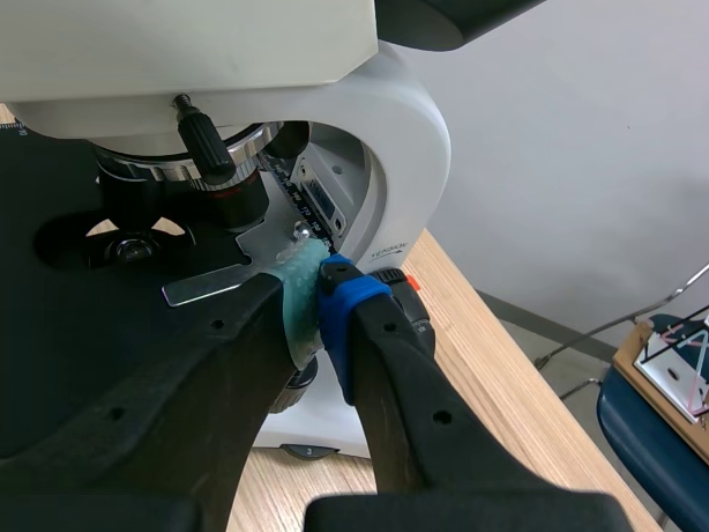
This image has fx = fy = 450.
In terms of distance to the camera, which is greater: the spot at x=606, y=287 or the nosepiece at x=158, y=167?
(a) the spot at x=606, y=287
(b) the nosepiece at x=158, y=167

(a)

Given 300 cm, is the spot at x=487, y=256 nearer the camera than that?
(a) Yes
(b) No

(a)

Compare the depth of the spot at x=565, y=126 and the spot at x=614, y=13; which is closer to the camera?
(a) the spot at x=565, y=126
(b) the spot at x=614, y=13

(b)

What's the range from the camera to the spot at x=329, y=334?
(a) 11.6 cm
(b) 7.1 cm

(a)

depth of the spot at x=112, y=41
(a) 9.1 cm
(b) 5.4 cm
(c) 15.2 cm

(a)

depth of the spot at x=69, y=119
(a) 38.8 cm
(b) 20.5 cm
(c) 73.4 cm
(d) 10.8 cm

(d)

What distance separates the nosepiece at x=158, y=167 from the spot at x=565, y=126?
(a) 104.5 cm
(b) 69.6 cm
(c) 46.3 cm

(a)

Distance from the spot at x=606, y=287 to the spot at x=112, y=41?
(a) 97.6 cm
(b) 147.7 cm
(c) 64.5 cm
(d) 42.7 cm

(b)

